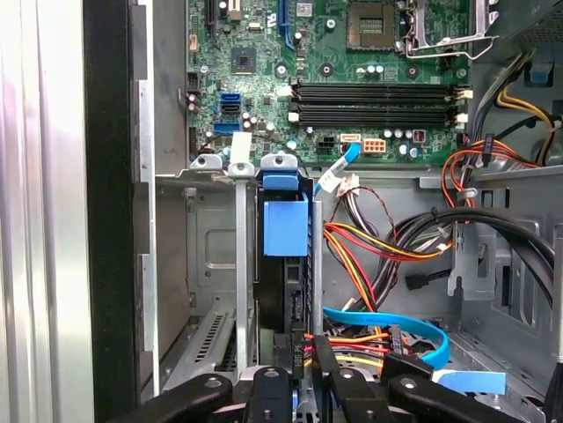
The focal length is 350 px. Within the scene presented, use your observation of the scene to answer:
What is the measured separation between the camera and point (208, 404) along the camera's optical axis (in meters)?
0.100

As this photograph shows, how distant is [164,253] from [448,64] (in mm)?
278

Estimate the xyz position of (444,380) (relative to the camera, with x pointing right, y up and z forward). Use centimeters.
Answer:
(5.8, -5.8, 12.2)

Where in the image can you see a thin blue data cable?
(385, 318)

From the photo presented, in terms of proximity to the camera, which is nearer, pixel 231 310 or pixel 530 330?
pixel 530 330

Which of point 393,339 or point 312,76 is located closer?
point 393,339

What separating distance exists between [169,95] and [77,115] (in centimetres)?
11.7

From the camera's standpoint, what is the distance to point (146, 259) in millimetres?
155

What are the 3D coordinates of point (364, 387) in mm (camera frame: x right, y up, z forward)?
(24, -50, 101)

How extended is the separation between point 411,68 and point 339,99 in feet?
0.230

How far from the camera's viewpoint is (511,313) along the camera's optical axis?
0.309 metres

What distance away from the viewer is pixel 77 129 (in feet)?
1.038

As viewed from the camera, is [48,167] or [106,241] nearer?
[106,241]

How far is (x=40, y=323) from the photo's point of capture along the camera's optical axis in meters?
0.325

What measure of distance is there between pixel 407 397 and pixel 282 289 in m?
0.083

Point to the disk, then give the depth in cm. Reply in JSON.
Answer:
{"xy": [287, 232], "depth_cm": 16.5}

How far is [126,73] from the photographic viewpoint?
0.474 feet

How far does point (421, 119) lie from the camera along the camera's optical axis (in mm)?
296

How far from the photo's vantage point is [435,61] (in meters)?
0.301
